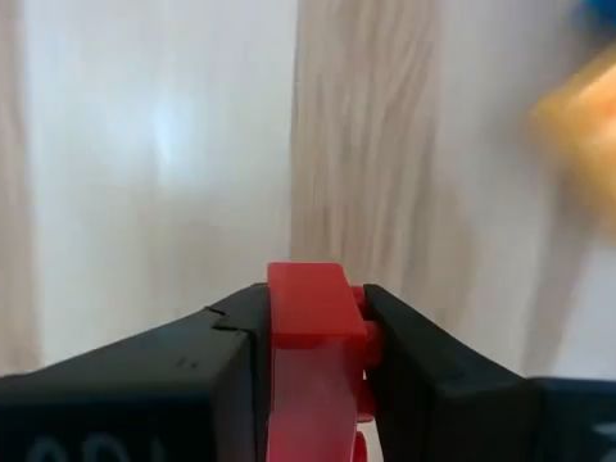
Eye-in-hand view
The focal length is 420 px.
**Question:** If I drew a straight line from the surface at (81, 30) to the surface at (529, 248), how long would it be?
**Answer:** 16.4 cm.

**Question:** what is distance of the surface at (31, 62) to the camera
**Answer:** 12.5 cm.

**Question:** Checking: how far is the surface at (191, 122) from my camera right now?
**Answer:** 13.2 cm.

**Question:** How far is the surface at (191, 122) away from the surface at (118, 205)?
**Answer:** 3.7 cm.

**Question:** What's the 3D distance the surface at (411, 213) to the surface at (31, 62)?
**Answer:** 13.3 cm.

